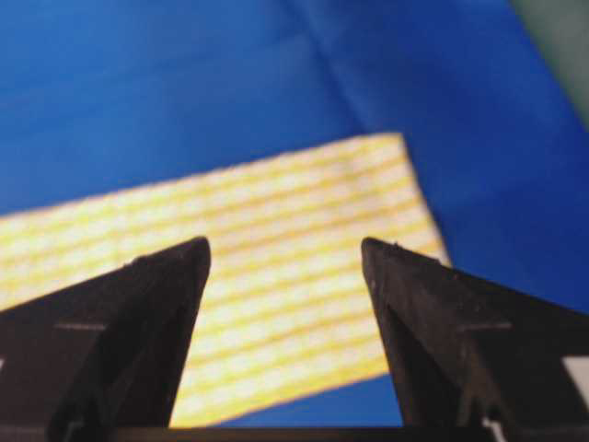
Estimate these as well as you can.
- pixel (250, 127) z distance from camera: 0.359 metres
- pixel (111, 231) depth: 0.340 metres
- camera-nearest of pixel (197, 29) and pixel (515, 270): Pixel (515, 270)
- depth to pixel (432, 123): 0.349 metres
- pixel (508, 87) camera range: 0.353 metres
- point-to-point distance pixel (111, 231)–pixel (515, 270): 0.222 metres
